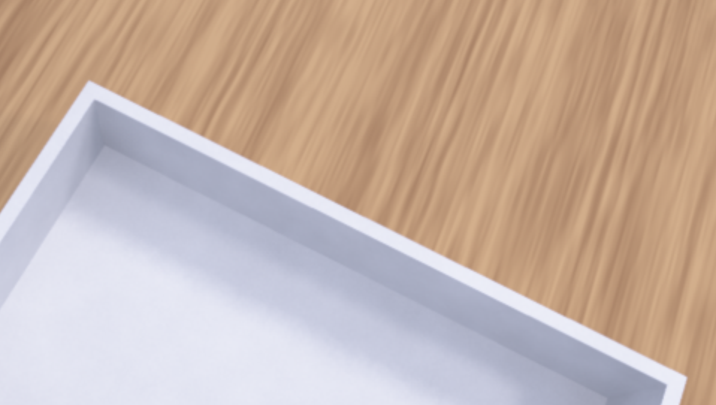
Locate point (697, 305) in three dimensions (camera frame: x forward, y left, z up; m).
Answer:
(0.291, -0.113, -0.035)

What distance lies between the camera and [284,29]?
0.296 meters

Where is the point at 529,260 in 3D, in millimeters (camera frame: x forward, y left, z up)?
(284, -57, -20)

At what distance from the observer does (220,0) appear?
29.5 cm

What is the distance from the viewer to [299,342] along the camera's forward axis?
255 millimetres

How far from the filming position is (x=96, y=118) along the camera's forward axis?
0.243 meters

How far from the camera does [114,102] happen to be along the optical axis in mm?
233

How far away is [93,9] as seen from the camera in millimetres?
283

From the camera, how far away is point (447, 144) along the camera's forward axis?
0.961 feet

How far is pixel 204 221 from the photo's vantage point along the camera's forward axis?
26.2 centimetres
